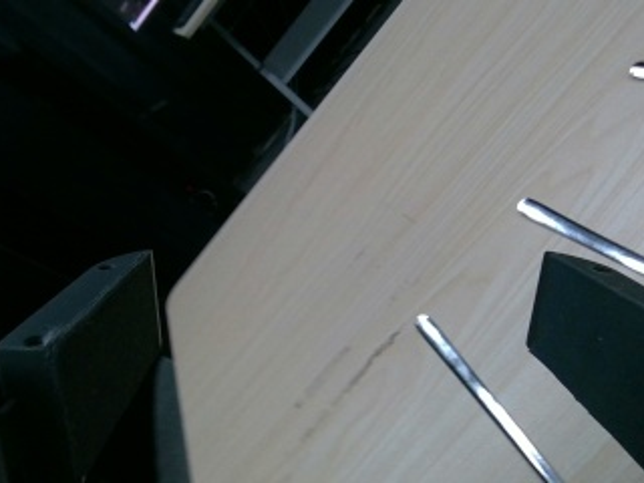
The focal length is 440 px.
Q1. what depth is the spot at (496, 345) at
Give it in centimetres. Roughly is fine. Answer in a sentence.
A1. The distance from the camera to the spot at (496, 345) is 23 centimetres.

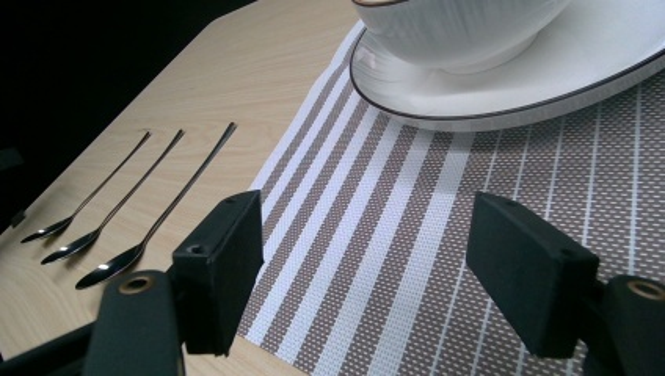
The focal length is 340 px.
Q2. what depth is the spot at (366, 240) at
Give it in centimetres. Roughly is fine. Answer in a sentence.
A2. The distance from the camera to the spot at (366, 240) is 17 centimetres.

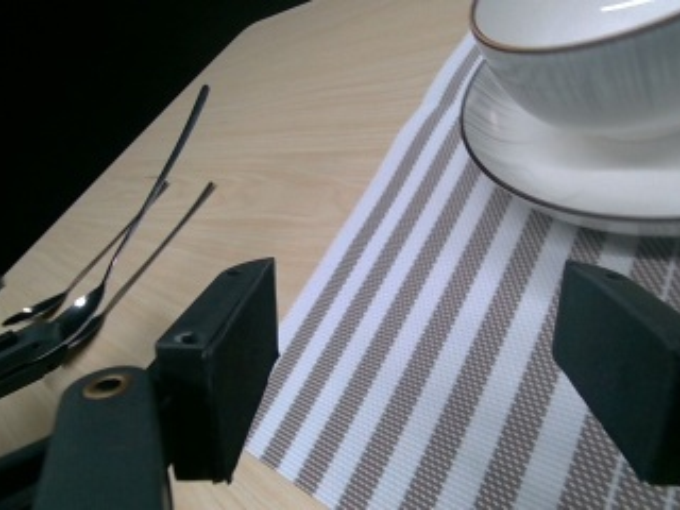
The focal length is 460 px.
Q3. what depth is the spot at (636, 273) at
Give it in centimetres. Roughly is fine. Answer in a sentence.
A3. The distance from the camera to the spot at (636, 273) is 15 centimetres.

